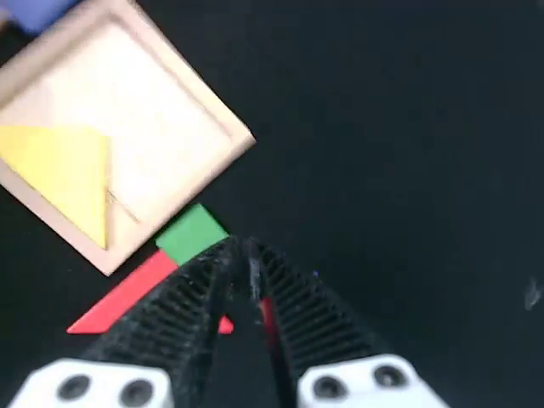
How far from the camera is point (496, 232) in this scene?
31.0 cm

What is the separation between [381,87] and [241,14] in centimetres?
11.1

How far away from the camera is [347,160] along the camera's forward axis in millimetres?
274

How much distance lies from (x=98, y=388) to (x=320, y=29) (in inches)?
10.18

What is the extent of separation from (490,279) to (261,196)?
19.9 centimetres

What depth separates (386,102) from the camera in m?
0.283

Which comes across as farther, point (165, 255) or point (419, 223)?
point (419, 223)

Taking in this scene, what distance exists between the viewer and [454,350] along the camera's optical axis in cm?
29.9

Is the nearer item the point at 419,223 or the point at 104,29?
the point at 104,29

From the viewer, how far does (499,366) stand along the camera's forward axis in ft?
1.020

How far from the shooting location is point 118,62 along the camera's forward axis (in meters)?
0.230

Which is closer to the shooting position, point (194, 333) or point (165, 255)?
point (194, 333)

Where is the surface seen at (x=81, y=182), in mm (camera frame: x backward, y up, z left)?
(-222, 9, 107)

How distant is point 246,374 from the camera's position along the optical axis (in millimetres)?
252

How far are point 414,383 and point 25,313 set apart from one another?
21.8 cm

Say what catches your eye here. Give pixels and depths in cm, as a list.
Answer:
- green square [192,233]: 23.7 cm

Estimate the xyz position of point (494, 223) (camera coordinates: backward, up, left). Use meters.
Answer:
(-0.310, -0.020, -0.181)

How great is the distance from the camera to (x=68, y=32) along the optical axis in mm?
220
